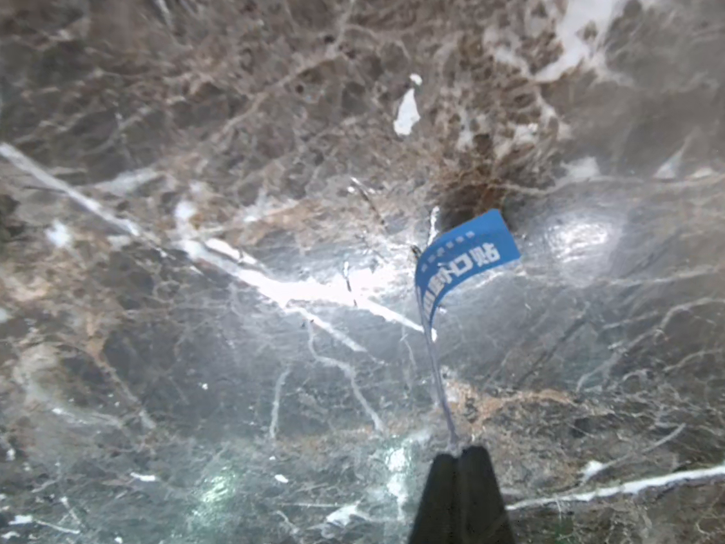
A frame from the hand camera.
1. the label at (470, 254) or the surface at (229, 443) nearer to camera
The label at (470, 254) is closest.
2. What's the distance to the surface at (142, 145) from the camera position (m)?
It's roughly 0.132 m from the lens.
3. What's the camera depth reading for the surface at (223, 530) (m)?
I'd estimate 0.220 m.
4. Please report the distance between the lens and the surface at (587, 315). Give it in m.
0.124 m, roughly.
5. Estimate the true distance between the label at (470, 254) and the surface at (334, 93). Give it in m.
~0.053 m
